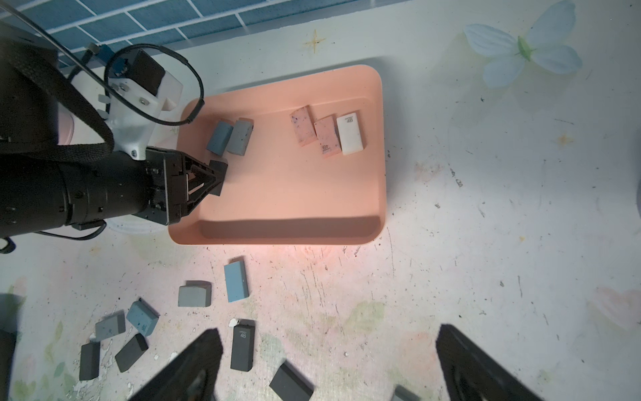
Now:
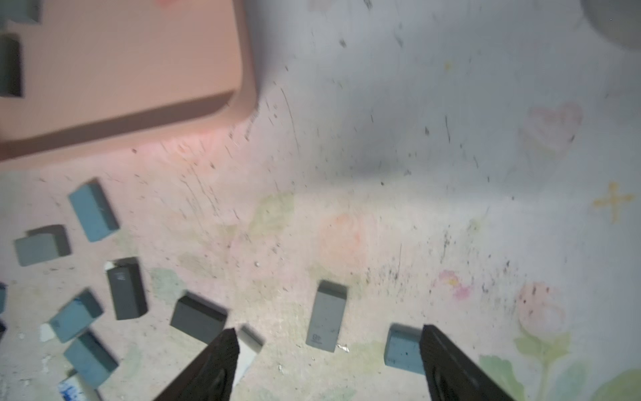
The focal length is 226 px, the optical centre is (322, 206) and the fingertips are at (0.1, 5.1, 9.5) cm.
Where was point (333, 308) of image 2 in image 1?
out of view
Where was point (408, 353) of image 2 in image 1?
out of view
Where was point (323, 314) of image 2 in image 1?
out of view
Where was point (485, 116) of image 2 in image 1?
[555, 283]
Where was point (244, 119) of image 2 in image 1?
[361, 243]
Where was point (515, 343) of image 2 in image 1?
out of view
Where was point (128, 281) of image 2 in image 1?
[247, 339]
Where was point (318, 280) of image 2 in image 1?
[395, 384]
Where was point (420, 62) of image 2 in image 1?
[499, 231]
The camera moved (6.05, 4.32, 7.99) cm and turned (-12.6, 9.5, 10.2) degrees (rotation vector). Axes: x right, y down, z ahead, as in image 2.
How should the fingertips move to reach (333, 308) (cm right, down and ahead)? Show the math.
Match in image 1: out of view, so can't triangulate
Estimated depth ≈ 18.3 cm
Right of the camera ≈ 0.9 cm
Down from the camera ≈ 7.7 cm
From the fingertips = (right, down, depth) - fingertips = (0.9, 7.7, 18.3) - (0.1, 5.1, 9.5) = (0.8, 2.6, 8.8) cm
Between the fingers? no
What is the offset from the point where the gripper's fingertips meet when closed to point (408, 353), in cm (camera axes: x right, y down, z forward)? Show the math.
Match in image 1: out of view, so can't triangulate
Estimated depth ≈ 18.0 cm
Right of the camera ≈ 6.9 cm
Down from the camera ≈ 10.9 cm
From the fingertips = (right, down, depth) - fingertips = (6.9, 10.9, 18.0) - (0.1, 5.1, 9.5) = (6.8, 5.8, 8.5) cm
Between the fingers? no
